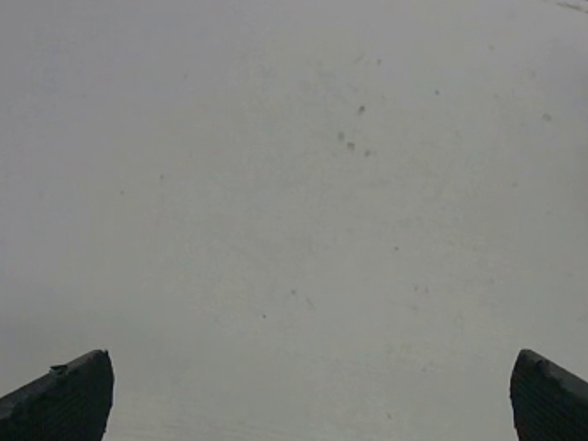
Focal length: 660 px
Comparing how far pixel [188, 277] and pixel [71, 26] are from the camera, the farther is pixel [71, 26].
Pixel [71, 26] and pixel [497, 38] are 13.9 inches apart.
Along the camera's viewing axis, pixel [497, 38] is 23.2 inches out.
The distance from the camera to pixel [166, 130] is 19.3 inches.
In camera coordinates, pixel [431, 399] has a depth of 16.3 inches.
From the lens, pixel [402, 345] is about 17.0 inches away.
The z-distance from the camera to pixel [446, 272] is 18.3 inches.
